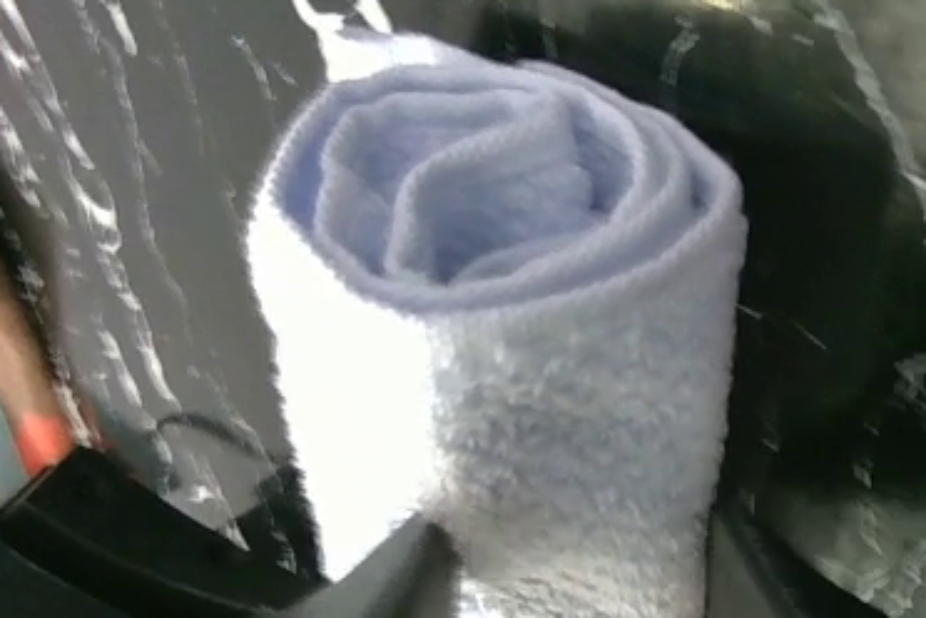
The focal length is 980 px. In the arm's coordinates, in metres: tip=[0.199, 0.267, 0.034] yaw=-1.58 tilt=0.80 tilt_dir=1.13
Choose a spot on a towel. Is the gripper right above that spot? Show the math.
Towel: pixel (494, 250)
Going straight down, the gripper lands at: (583, 526)
Offset right in the picture ≈ -0.009 m
Offset up in the picture ≈ 0.045 m
Picture right, in the arm's axes = (cos(yaw), sin(yaw)) = (cos(-1.58), sin(-1.58)) = (-0.009, -1.000)
Picture up, in the arm's axes = (-sin(yaw), cos(yaw)) = (1.000, -0.009)
Move = offset right × picture right + offset up × picture up = -0.009 × (-0.009, -1.000) + 0.045 × (1.000, -0.009) = (0.045, 0.009) m
Target = tip + move = (0.199, 0.267) + (0.045, 0.009) = (0.244, 0.276) m
Distance to move = √(0.045² + 0.009²) = 0.046 m
Lined up (within 0.02 m)? 0.046 ≥ 0.02, so no
